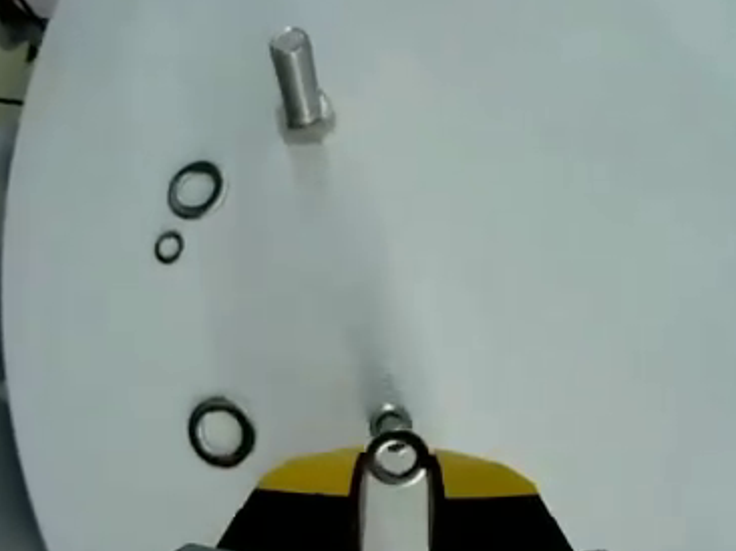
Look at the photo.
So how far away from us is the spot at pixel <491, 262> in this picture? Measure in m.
0.208 m.
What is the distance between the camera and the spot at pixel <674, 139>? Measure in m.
0.231 m.
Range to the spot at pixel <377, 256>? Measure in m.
0.209 m.
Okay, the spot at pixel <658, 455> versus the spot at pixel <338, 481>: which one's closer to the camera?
The spot at pixel <338, 481>.
